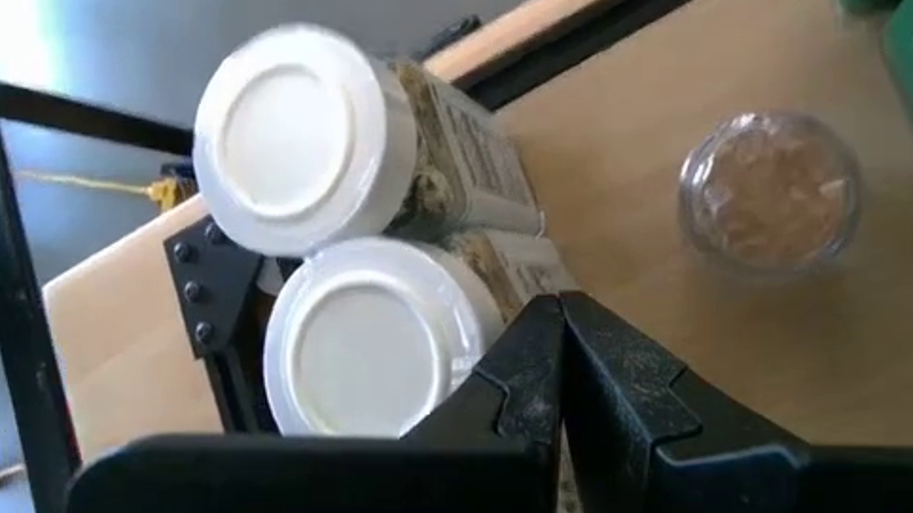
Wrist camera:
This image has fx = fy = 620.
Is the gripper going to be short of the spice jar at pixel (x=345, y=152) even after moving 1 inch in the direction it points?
Nope
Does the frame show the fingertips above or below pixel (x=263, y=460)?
Above
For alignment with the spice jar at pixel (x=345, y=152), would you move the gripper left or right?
left
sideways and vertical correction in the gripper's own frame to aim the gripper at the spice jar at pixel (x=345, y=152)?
3.7 cm left / 2.8 cm up
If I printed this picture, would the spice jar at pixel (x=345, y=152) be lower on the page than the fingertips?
Nope
